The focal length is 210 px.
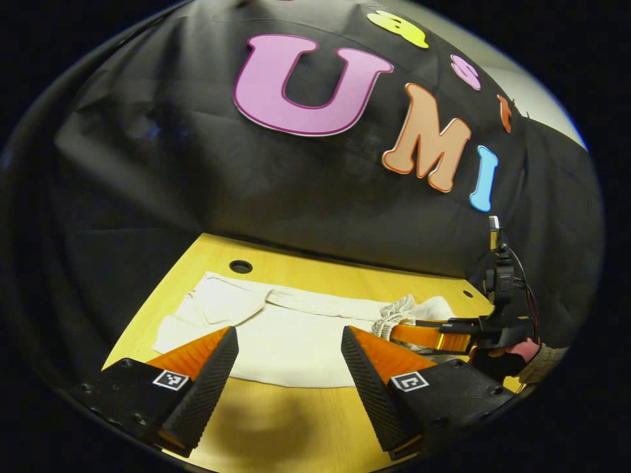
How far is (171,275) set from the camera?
34.5cm

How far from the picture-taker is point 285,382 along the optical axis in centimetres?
22.8

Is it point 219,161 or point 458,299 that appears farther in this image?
point 458,299

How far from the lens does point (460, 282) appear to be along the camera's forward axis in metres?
0.730

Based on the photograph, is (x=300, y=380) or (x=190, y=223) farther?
(x=190, y=223)

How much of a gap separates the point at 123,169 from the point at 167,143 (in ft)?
0.466

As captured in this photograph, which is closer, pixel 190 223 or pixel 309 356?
pixel 309 356

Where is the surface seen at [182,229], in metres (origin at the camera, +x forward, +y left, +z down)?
(0.482, 0.355, -0.023)

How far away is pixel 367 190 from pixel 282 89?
32.8cm

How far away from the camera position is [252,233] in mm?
521

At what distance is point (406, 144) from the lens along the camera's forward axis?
433 mm

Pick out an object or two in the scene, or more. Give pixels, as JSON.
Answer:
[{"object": "yellow table", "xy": [279, 420]}, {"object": "waist", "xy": [394, 317]}]

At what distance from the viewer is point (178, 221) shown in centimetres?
46.5

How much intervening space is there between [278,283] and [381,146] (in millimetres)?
427

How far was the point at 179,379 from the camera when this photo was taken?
56mm

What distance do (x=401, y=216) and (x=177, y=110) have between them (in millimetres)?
632

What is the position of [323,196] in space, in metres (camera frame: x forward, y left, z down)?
(0.485, -0.019, -0.106)

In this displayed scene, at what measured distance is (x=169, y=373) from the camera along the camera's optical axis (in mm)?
57
